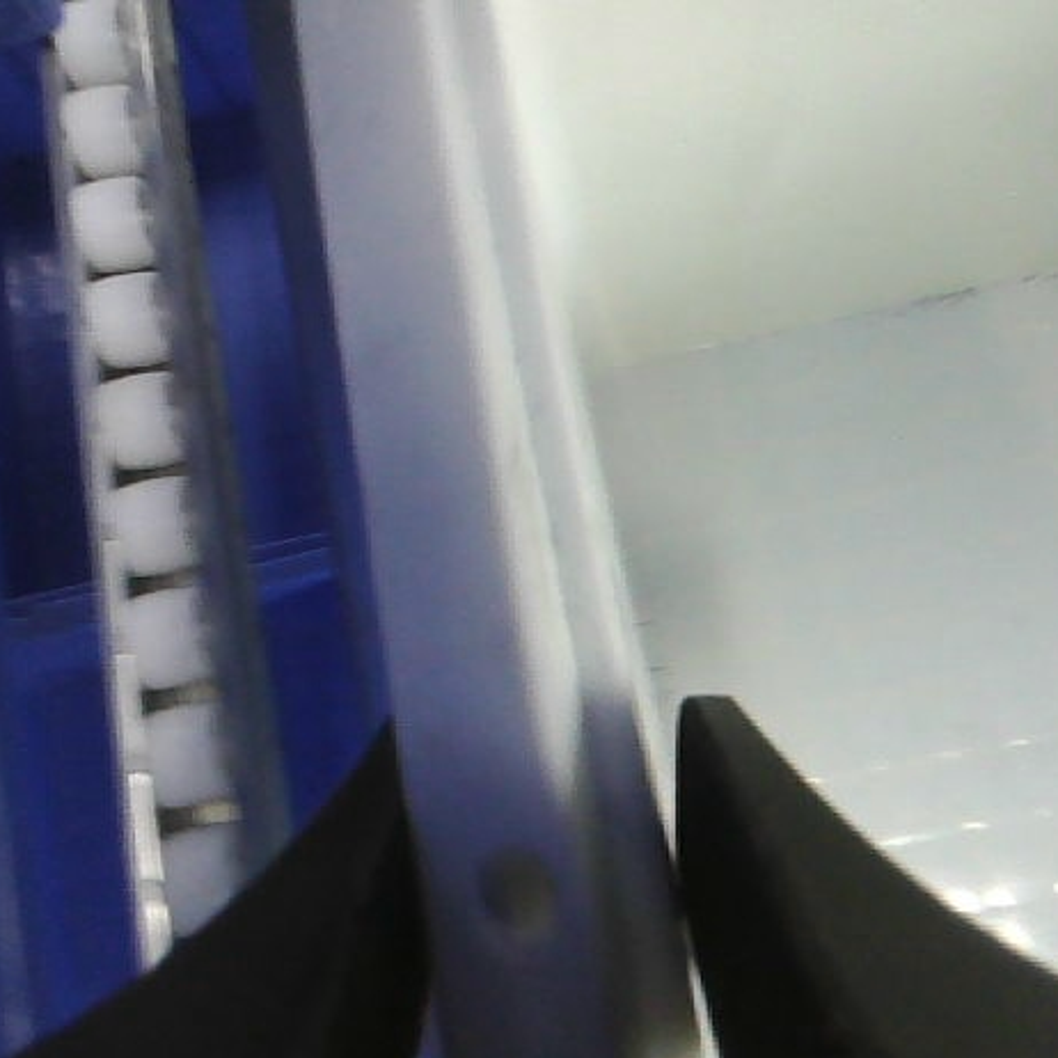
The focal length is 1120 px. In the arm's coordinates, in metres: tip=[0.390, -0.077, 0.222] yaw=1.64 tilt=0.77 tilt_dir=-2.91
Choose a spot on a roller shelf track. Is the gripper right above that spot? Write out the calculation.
Roller shelf track: pixel (202, 800)
Where the gripper would land: (551, 783)
Error right in the image ≈ -0.124 m
Error up in the image ≈ 0.023 m
Image right, in the arm's axes = (cos(yaw), sin(yaw)) = (cos(1.64), sin(1.64)) = (-0.069, 0.998)
Image up, in the arm's axes = (-sin(yaw), cos(yaw)) = (-0.998, -0.069)
Move = error right × image right + error up × image up = -0.124 × (-0.069, 0.998) + 0.023 × (-0.998, -0.069) = (-0.014, -0.125) m
Goal = tip + move = (0.390, -0.077) + (-0.014, -0.125) = (0.376, -0.202) m
Length of the move = √((-0.014)² + (-0.125)²) = 0.126 m
Lined up (within 0.02 m)? 0.126 ≥ 0.02, so no
